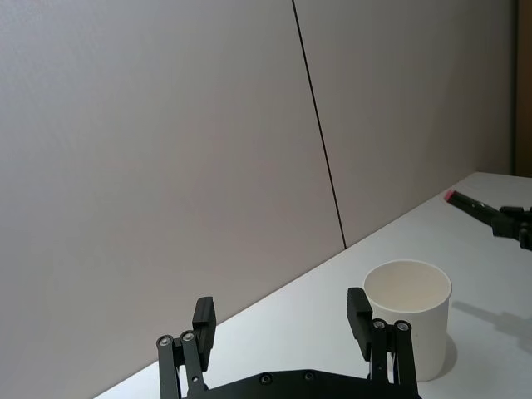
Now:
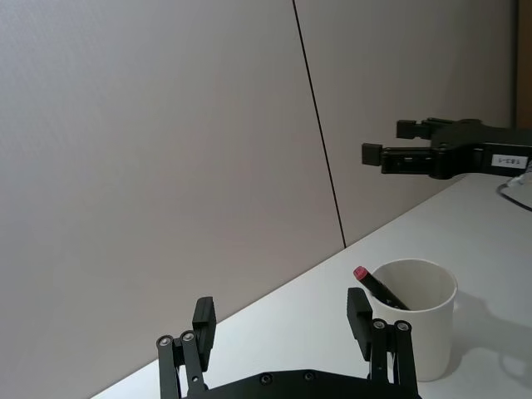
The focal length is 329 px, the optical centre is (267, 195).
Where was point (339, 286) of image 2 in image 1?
[339, 286]
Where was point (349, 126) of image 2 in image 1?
[349, 127]
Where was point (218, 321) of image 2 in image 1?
[218, 322]
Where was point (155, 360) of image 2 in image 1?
[155, 361]
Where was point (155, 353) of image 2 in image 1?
[154, 354]
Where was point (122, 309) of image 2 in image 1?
[124, 309]
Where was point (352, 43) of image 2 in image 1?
[352, 45]
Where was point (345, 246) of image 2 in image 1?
[345, 247]
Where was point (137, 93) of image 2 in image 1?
[137, 96]
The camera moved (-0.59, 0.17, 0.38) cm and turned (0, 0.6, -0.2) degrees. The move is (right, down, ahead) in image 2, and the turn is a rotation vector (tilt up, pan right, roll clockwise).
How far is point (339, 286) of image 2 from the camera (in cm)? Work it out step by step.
In image 1: (339, 286)
Lens distortion: small
Corrected for the turn = (339, 286) rotated by (0, -0.6, 0.2) degrees = (335, 286)
Parallax in x = 335 - 339 = -4 px, too small to triangulate
Estimated depth ≈ 53.8 cm
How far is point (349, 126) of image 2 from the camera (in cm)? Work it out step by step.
In image 1: (349, 127)
Lens distortion: small
Corrected for the turn = (349, 127) rotated by (0, -0.6, 0.2) degrees = (346, 127)
Parallax in x = 346 - 349 = -3 px, too small to triangulate
Estimated depth ≈ 58.9 cm
